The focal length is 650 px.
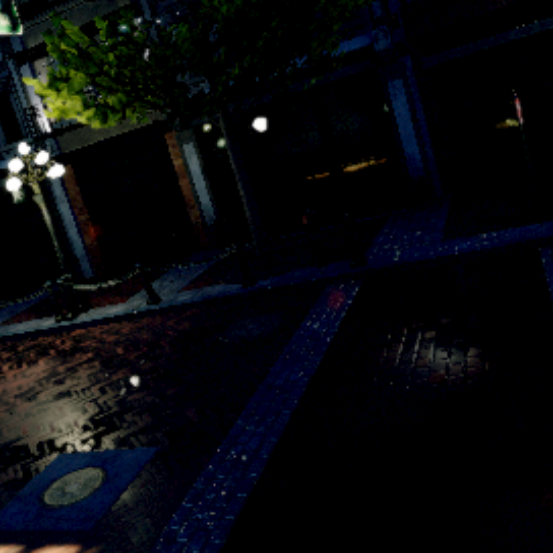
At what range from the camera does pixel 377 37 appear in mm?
13227

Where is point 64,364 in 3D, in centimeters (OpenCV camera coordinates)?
(-359, 147, 1055)

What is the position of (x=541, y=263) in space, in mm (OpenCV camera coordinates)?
(3442, -193, 9127)

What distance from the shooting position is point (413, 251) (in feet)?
35.9

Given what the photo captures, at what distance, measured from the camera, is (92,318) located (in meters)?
12.6

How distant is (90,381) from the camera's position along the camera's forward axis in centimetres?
940

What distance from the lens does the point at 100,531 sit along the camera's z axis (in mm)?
5501

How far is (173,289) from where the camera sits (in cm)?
1306

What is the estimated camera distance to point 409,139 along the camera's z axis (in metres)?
14.1

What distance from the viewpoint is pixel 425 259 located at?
10.3m

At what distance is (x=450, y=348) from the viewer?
286 inches

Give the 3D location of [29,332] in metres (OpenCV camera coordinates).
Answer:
(-5.17, 1.15, 13.01)
